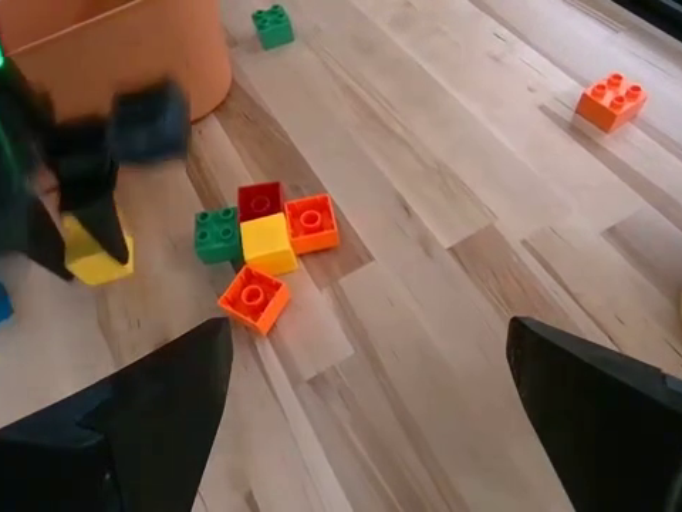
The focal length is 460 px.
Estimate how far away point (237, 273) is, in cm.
29.5
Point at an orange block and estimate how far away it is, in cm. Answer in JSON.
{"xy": [614, 98], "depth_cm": 33.1}
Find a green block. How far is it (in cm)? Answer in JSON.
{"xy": [216, 233], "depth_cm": 31.8}
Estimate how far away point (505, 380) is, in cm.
26.4
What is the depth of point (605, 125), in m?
0.338
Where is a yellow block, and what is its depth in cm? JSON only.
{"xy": [270, 256], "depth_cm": 29.5}
